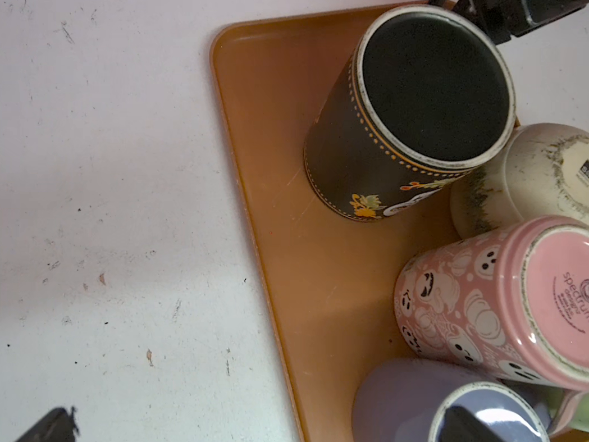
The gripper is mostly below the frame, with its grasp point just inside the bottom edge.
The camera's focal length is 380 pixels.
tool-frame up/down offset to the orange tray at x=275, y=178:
2.5 centimetres down.
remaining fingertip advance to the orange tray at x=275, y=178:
23.1 centimetres.
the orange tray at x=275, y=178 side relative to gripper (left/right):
Right.
